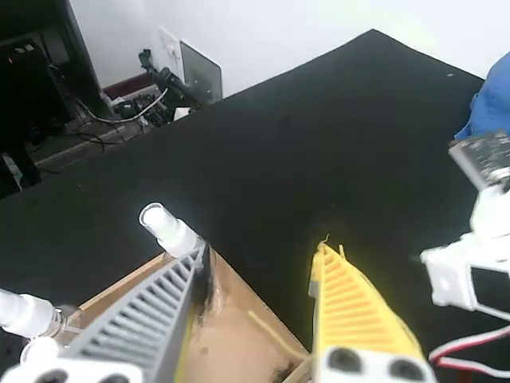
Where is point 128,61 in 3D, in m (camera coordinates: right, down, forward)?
(-0.561, -0.600, 1.738)

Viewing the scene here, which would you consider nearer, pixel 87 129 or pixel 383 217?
pixel 383 217

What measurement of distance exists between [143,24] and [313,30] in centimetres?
97.8

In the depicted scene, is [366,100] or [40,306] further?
[366,100]

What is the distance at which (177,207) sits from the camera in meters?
0.447

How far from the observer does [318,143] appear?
513 millimetres

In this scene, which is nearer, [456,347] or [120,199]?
[456,347]

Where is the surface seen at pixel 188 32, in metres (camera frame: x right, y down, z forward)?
(-0.200, -0.541, 1.276)

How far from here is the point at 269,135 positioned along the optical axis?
53.1cm

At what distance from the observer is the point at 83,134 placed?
1.715 metres

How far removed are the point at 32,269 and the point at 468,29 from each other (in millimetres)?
714

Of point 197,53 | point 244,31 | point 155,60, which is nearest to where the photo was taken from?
point 244,31

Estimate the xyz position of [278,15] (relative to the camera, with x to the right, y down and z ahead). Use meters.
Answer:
(0.082, -0.424, 0.902)

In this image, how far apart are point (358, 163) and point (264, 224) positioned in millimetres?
160

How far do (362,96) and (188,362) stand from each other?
466mm

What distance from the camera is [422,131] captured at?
1.703 ft

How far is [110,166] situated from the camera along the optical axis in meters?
0.505

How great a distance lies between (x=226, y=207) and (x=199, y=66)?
3.327ft

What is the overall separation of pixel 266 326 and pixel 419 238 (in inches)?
7.76

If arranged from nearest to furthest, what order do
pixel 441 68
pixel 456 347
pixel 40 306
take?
pixel 40 306, pixel 456 347, pixel 441 68

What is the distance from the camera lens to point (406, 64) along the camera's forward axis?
641 millimetres

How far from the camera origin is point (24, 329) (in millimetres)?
212

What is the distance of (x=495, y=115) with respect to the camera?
1.529ft
